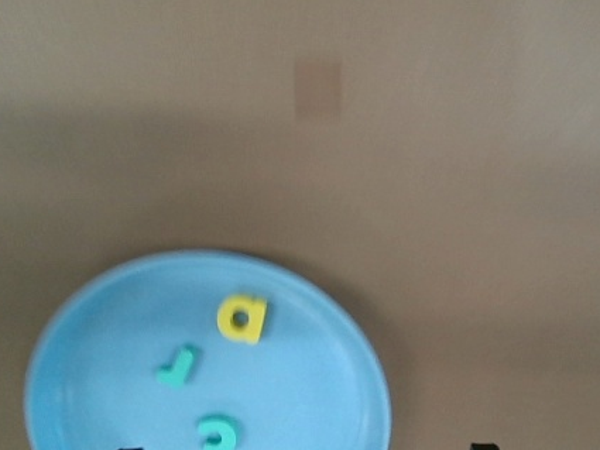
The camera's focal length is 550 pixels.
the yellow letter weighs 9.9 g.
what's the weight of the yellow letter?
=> 9.9 g
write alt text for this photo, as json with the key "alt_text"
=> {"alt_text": "toy letters on a plate on a brown surface, seen from above"}
Seen from the camera, which is farther off, the blue plate seen at column 329, row 445 or point column 489, row 58?
=> blue plate seen at column 329, row 445
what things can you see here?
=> there's a round plate on a brown surface, with one yellow letter and two teal letter-shaped pieces on it.
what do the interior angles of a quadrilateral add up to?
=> they add up to 360 degrees.
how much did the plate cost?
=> i can't tell what the plate cost from a photo.
